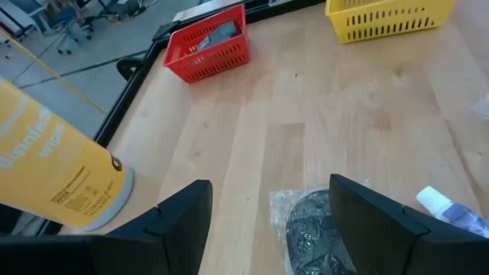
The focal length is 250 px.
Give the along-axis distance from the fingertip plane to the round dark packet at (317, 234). 8.4 cm
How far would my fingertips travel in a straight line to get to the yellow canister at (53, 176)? 26.3 cm
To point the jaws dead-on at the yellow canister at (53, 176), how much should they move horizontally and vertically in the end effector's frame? 21.6 cm to the left, 6.9 cm down
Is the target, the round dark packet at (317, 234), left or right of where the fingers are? right
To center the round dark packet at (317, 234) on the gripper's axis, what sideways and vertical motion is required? 5.4 cm to the right, 10.0 cm down
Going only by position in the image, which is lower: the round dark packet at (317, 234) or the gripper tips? the round dark packet at (317, 234)
